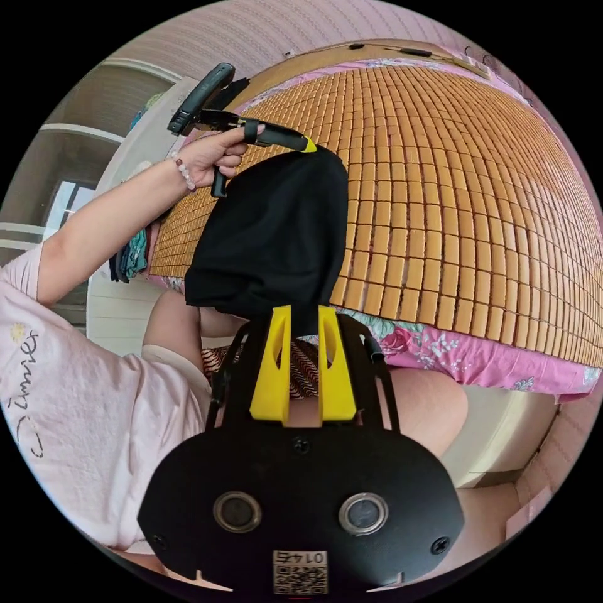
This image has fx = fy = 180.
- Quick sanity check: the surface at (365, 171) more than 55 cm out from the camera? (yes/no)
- No
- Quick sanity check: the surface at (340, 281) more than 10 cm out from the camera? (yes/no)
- Yes
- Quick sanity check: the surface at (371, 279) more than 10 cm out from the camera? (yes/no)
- Yes
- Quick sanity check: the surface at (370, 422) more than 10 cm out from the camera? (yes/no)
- No
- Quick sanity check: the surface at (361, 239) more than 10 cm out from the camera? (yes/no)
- Yes
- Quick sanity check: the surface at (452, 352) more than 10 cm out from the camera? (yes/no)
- Yes
